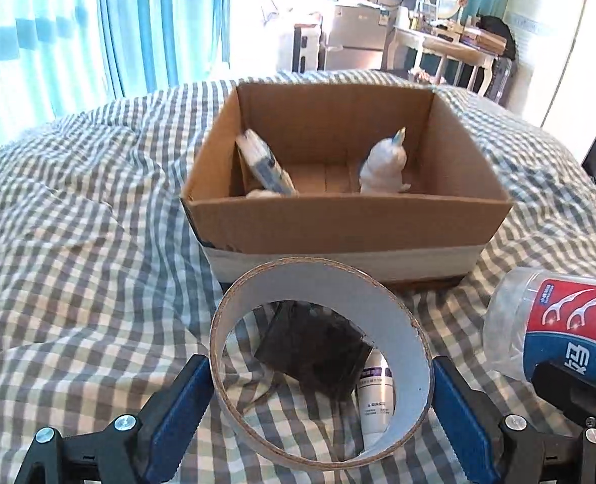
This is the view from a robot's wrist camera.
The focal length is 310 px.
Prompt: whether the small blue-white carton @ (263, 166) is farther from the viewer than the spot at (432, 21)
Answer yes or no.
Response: No.

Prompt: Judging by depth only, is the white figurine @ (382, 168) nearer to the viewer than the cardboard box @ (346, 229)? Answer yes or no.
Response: No.

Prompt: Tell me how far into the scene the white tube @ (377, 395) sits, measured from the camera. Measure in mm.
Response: 189 mm.

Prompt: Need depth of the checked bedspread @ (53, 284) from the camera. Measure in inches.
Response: 8 in.

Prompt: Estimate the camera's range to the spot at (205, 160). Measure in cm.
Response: 22 cm.

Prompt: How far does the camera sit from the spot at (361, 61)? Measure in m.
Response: 1.76 m.

